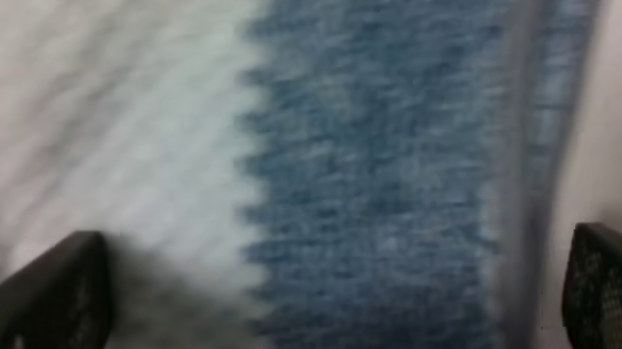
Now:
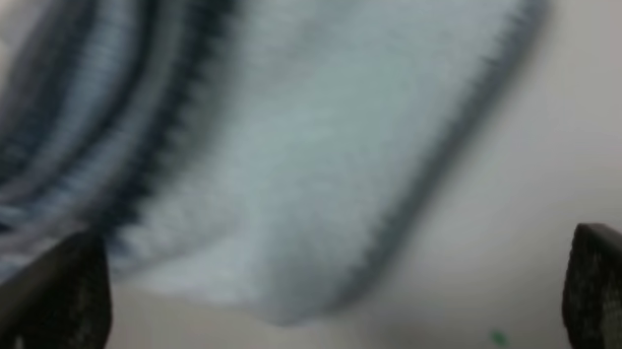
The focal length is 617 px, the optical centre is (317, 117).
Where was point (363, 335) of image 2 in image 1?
out of view
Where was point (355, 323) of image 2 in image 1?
out of view
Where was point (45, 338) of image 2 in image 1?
on the gripper
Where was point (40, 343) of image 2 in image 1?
on the gripper
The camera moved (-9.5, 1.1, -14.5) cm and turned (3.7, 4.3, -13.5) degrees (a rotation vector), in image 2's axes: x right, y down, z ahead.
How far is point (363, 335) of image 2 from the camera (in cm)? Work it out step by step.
Same point in image 1: out of view, so can't triangulate
Estimated depth: about 29.2 cm
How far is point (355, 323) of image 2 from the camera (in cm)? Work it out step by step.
Same point in image 1: out of view, so can't triangulate
Estimated depth: about 29.0 cm
